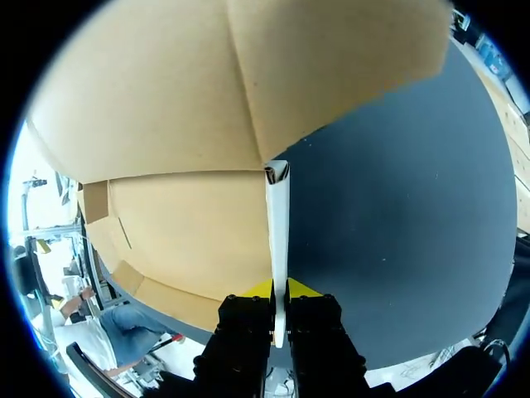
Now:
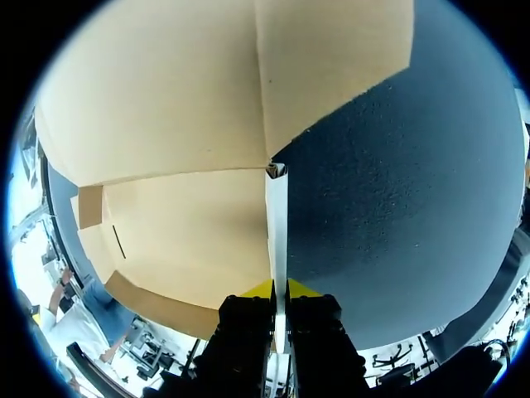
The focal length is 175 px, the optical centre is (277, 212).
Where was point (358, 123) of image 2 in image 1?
[320, 182]
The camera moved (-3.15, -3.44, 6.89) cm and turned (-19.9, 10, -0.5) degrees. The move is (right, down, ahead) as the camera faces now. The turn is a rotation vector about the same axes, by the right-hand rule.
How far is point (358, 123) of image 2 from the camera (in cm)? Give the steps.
Match in image 1: (320, 182)
Lens distortion: too large to triangulate
Estimated depth ≈ 8.2 cm
